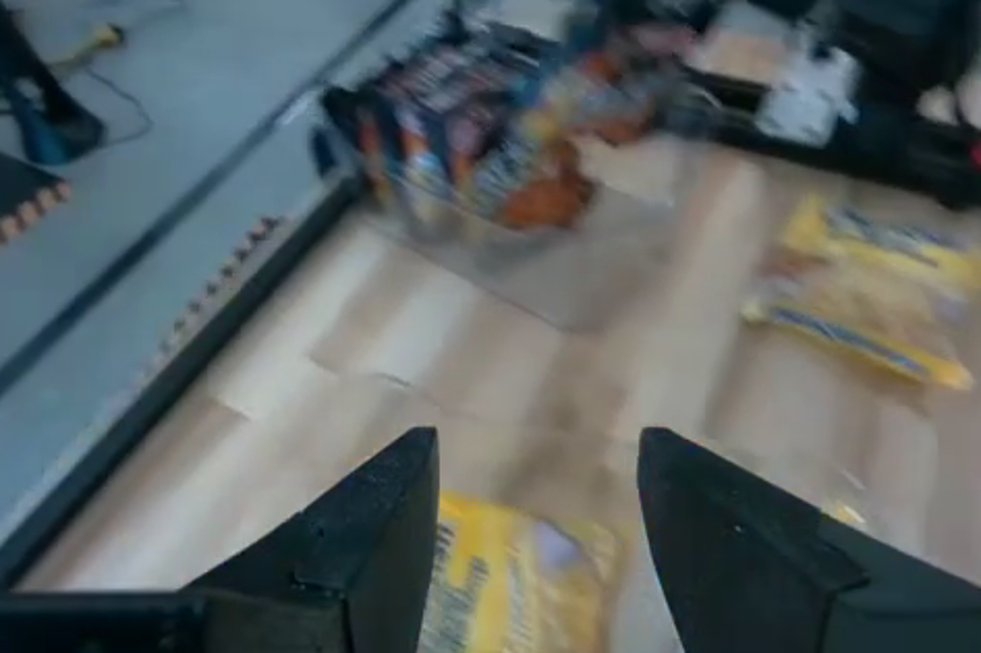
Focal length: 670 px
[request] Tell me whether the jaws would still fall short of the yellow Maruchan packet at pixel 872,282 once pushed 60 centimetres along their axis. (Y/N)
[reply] N.
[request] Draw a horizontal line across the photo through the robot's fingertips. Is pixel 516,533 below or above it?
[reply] In the photo, pixel 516,533 is below the robot's fingertips.
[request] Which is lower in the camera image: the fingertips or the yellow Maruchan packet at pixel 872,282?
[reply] In the camera image, the fingertips appear lower than the yellow Maruchan packet at pixel 872,282.
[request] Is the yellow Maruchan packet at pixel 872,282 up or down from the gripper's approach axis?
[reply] Move the gripper down.
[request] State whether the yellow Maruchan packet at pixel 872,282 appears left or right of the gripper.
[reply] Hmm, right.
